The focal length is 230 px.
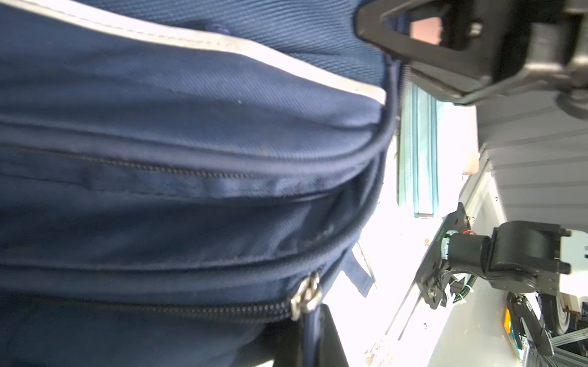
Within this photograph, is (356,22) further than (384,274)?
No

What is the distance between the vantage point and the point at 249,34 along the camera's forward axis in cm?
8.9

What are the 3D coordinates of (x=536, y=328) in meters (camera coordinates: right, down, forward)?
(0.592, 0.331, 0.522)

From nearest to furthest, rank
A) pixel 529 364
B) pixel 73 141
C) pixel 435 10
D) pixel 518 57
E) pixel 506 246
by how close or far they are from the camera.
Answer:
pixel 73 141
pixel 518 57
pixel 435 10
pixel 506 246
pixel 529 364

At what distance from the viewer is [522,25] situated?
0.365ft

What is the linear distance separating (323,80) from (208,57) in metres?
0.05

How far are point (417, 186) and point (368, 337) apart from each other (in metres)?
0.20

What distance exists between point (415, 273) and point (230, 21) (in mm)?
391

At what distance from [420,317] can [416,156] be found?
9.29 inches

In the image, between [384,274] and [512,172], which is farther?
[512,172]

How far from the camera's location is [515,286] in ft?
0.98

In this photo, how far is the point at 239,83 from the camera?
8.3 centimetres

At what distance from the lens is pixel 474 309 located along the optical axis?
17.79 inches

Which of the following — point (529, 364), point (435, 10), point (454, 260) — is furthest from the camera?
point (529, 364)

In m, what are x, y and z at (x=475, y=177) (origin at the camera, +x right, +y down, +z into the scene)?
(0.414, -0.012, 0.501)

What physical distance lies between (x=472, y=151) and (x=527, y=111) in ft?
0.57

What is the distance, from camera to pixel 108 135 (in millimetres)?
71

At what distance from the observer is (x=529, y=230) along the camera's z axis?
29.8 cm

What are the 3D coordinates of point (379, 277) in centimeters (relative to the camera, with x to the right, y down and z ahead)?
(11.7, 12.0, 30.6)

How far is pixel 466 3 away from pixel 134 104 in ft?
0.56

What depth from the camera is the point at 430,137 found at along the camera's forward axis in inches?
12.41

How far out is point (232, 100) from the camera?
0.08 meters

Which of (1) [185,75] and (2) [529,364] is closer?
(1) [185,75]
